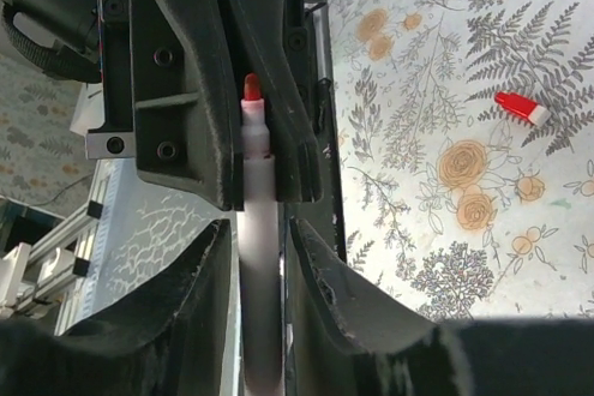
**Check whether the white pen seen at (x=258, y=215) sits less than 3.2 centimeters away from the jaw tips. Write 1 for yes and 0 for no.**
0

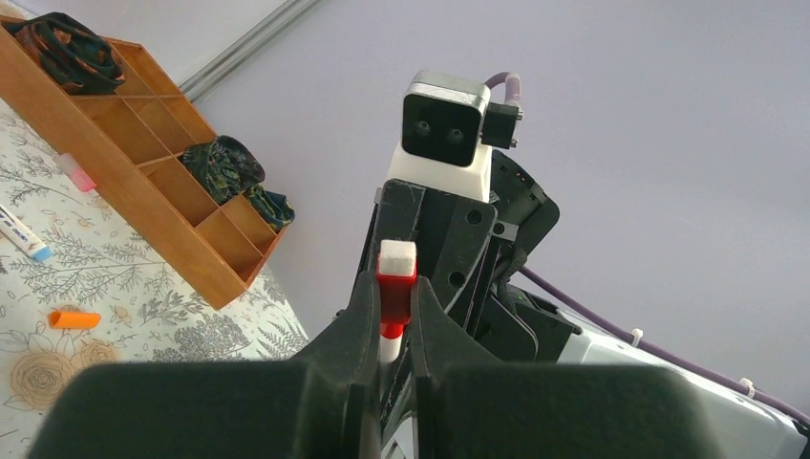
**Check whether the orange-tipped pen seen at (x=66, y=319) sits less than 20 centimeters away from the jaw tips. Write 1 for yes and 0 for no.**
0

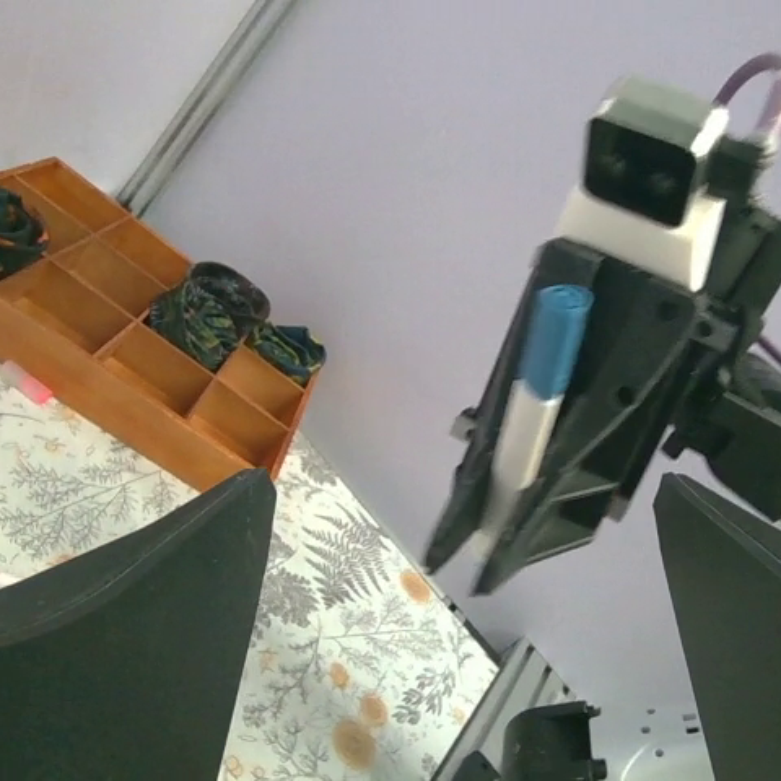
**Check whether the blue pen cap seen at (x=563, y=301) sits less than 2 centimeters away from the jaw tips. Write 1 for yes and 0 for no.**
0

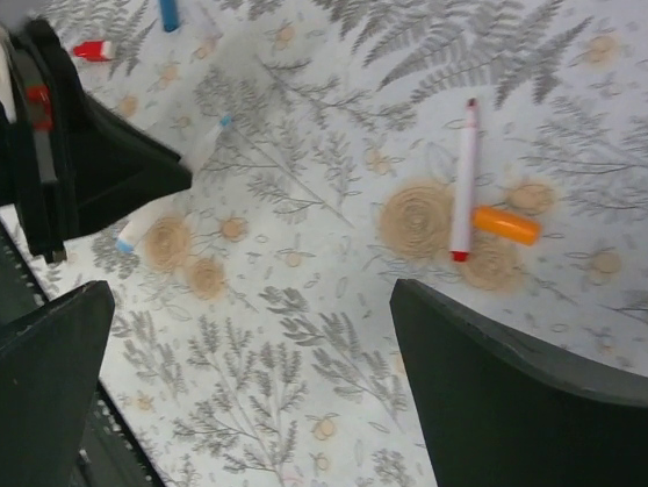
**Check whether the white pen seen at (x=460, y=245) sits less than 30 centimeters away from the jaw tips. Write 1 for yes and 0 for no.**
1

